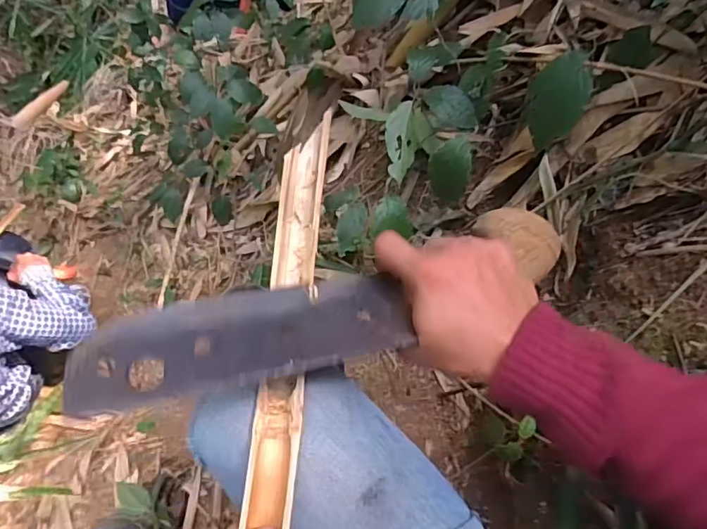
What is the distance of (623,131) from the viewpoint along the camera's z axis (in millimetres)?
628

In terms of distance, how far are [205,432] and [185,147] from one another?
1390 mm

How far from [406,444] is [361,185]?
654mm

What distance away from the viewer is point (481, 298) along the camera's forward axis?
338mm

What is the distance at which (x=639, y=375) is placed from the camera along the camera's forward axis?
12.14 inches

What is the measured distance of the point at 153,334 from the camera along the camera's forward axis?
1.051 ft

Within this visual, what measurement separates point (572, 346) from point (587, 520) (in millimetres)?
260

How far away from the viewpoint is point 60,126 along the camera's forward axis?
255.5 cm

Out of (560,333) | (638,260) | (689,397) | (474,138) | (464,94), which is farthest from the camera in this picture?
(474,138)

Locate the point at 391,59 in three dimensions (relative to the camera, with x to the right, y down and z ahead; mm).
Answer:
(73, -390, 1008)

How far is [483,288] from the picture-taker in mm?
342

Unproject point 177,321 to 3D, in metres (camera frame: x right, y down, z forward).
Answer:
(-0.111, 0.036, 0.333)

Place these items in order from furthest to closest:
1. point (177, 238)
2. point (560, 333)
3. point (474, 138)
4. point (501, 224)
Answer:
1. point (177, 238)
2. point (474, 138)
3. point (501, 224)
4. point (560, 333)

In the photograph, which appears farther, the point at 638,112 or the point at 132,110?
the point at 132,110

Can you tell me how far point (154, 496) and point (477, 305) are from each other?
78.5 centimetres

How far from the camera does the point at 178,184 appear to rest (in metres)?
1.587

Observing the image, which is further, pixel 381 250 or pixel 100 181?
pixel 100 181

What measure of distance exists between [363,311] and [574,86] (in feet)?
1.358

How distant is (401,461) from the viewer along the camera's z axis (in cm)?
37.2

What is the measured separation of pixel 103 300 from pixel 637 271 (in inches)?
73.97

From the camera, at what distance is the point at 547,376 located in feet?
1.038

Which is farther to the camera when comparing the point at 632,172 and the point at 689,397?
the point at 632,172

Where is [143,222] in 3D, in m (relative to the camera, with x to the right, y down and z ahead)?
(-0.705, -0.141, 1.779)
